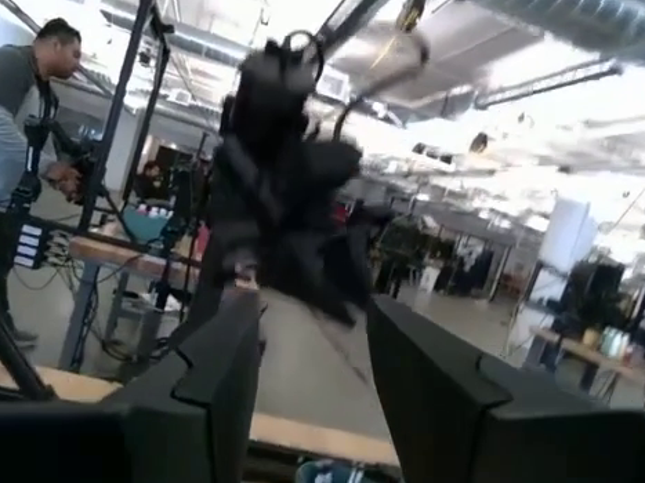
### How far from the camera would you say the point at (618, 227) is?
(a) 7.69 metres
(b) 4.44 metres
(b)

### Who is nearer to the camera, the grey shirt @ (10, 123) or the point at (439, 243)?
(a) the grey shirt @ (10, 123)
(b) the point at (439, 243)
(a)

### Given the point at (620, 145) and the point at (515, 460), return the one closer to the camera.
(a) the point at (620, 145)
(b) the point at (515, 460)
(b)

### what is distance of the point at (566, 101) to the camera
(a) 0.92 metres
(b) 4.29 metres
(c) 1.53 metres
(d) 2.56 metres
(b)

